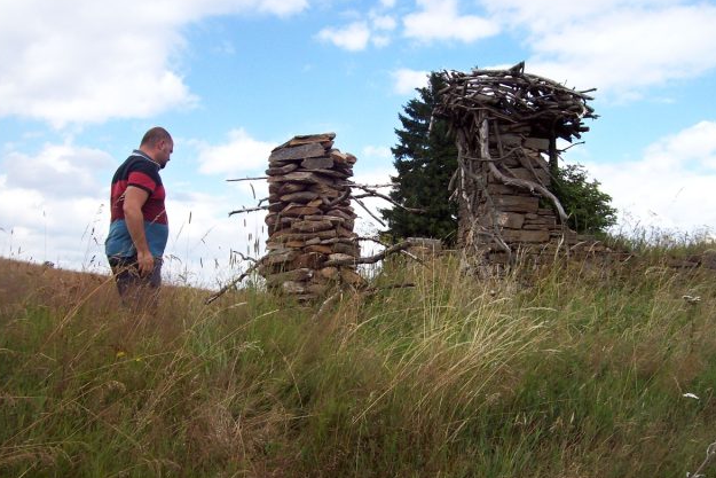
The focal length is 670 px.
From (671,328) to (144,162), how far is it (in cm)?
534

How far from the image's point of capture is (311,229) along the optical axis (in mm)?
7014

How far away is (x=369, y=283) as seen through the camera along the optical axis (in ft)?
21.4

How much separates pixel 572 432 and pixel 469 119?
6.89 m

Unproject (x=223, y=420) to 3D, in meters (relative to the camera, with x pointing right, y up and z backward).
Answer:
(-0.70, -0.95, -3.53)

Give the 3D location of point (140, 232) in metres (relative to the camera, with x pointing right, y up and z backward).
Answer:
(-1.69, 0.05, -5.22)

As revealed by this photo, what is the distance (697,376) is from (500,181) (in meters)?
4.79

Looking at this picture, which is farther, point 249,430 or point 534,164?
point 534,164

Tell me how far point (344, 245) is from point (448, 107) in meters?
4.34

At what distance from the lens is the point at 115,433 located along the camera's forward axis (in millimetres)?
3405

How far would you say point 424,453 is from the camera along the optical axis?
3.75 m

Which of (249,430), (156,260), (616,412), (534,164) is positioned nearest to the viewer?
(249,430)

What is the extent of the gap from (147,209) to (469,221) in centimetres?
588

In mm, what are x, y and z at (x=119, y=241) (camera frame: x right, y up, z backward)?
(-1942, -19, -5491)

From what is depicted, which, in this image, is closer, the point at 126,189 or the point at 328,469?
the point at 328,469

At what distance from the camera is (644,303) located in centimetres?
770

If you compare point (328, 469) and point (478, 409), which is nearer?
point (328, 469)

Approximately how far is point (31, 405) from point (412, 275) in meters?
4.26

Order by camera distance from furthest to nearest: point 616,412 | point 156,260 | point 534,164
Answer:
point 534,164 → point 156,260 → point 616,412

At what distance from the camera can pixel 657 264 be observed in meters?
9.71

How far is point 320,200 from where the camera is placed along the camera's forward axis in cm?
730

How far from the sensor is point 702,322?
23.0ft

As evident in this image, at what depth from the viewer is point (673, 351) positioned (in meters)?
5.90
